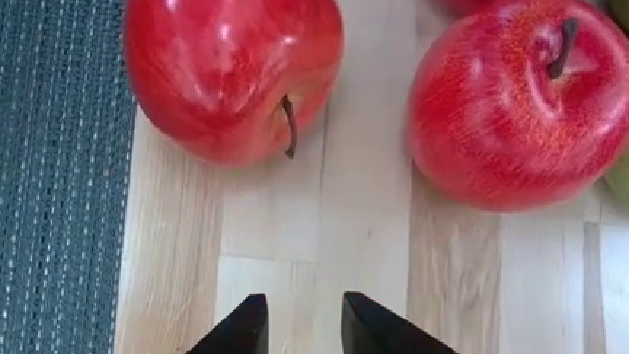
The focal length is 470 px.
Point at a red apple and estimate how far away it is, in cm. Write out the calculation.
Position in the image: (526, 98)
Edge pixels: (448, 29), (596, 177)
Size in the image = sqrt((596 - 448)^2 + (177 - 29)^2) = 209 px
Actual size: about 7.6 cm
Depth = focal length * actual size / size in the image = 470 * 7.6 / 209 = 17.1 cm
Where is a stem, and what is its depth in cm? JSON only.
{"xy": [568, 29], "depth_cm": 15.7}
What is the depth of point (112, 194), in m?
0.207
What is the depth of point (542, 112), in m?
0.158
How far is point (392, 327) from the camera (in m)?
0.086
